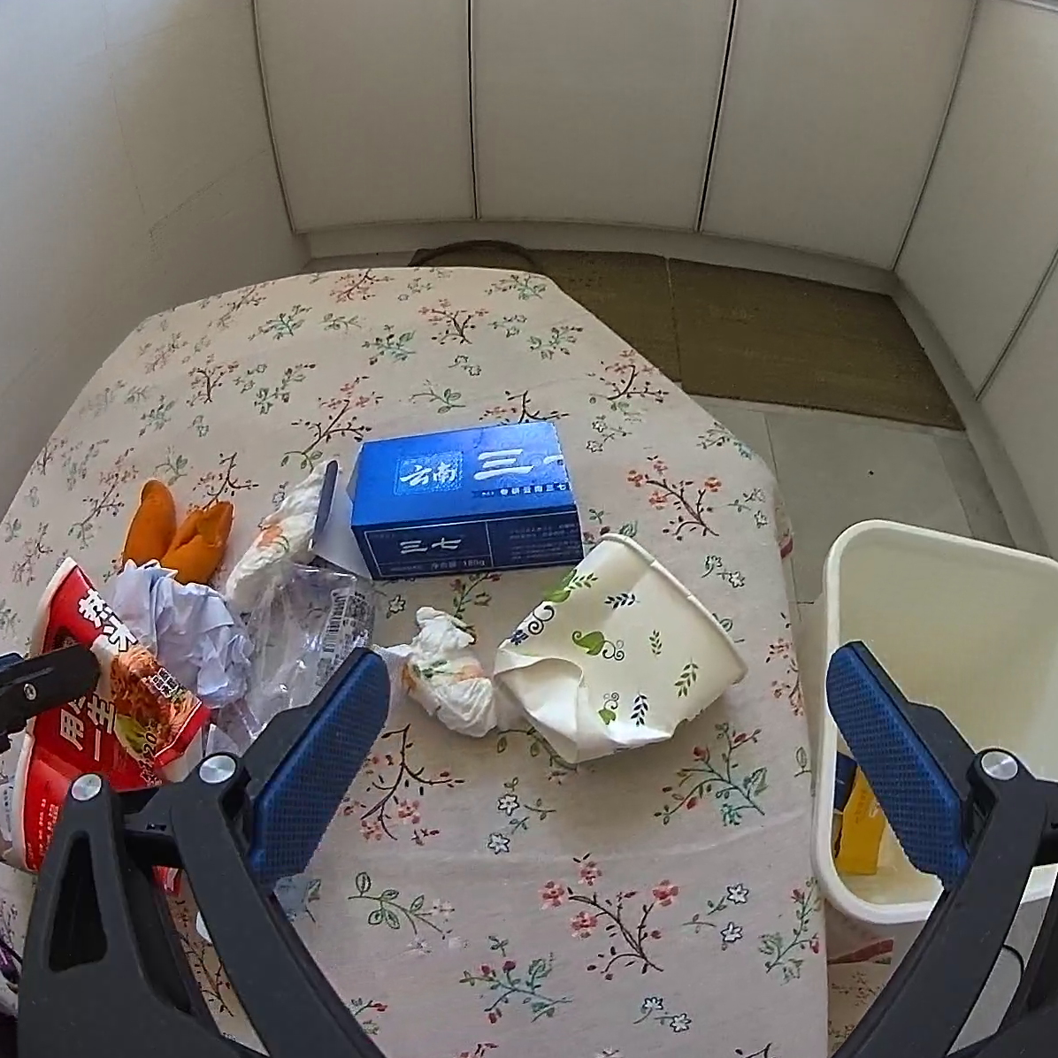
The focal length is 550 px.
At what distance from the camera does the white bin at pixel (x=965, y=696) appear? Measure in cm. Approx. 37.4 centimeters
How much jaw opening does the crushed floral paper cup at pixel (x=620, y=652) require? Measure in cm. Approx. 8.1 centimeters
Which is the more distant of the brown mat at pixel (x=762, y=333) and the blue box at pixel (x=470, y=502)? The brown mat
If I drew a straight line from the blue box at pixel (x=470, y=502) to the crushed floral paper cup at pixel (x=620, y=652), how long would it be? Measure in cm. Approx. 9.4 centimeters
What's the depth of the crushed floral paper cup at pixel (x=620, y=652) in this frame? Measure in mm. Approx. 215 millimeters
